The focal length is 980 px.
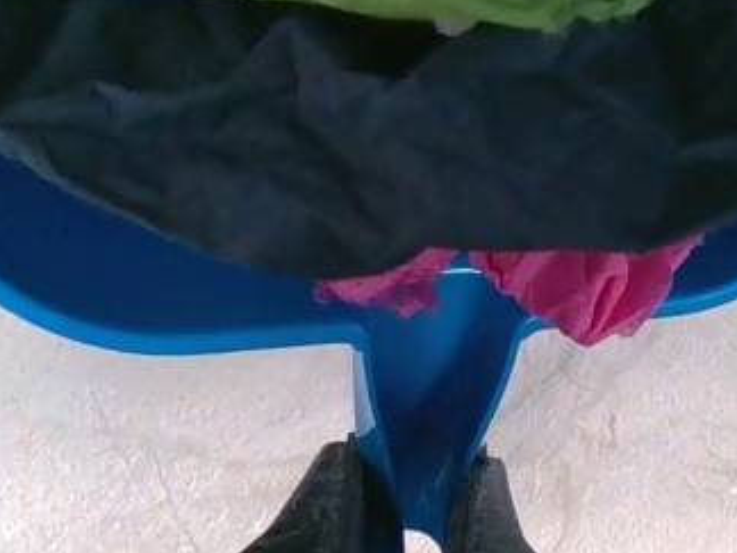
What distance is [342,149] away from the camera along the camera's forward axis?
0.262ft

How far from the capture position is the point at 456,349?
12.5cm

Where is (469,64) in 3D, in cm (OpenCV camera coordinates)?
(0.8, -1.7, 7.8)

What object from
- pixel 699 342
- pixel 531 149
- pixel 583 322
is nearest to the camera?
pixel 531 149

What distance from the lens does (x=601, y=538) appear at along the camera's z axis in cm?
19.8

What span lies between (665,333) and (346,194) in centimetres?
10.7

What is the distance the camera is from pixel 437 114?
7.7 centimetres

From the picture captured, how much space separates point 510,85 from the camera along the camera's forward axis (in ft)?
0.252

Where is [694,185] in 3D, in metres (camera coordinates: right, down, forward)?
(0.025, -0.007, 0.072)

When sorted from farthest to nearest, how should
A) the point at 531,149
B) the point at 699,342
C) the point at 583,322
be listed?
1. the point at 699,342
2. the point at 583,322
3. the point at 531,149

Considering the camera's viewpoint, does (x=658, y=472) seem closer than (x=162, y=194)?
No

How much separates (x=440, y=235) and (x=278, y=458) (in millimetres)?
113

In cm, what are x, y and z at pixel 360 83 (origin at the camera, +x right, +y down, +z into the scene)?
(0.0, -1.5, 8.0)

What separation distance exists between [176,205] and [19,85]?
0.019 meters

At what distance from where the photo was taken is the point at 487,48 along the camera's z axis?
0.078 metres

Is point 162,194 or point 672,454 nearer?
point 162,194

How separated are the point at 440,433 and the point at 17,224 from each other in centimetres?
5.7

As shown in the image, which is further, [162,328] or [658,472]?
[658,472]

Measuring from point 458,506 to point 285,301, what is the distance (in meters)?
0.033

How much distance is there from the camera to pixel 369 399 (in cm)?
12.4

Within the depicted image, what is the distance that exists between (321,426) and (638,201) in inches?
4.54

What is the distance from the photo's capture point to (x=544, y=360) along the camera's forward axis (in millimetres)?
173

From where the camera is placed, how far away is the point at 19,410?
17.6cm
